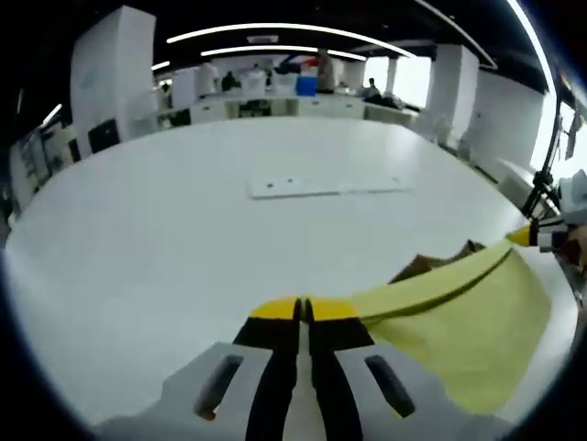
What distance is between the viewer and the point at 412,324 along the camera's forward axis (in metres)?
0.123

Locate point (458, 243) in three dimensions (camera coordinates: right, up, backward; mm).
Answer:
(221, -39, -207)

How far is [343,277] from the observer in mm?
171

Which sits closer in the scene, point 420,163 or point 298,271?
point 298,271

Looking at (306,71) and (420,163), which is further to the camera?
(306,71)

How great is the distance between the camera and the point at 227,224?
0.218 meters

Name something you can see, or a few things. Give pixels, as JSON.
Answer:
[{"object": "yellow garment", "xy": [459, 332]}]

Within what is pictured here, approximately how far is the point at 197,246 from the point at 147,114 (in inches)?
92.20

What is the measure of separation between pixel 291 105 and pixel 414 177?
2242 mm

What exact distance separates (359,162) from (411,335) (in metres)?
0.340

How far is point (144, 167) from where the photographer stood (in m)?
0.350

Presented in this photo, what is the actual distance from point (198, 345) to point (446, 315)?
0.695 feet

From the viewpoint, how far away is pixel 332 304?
9.8 cm

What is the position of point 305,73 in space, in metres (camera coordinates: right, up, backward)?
(0.158, 4.501, -4.992)

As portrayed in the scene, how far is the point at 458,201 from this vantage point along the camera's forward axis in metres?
0.296

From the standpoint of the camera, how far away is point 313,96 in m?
1.939

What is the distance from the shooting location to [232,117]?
2.117 m

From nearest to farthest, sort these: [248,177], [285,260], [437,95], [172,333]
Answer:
[172,333] → [285,260] → [248,177] → [437,95]
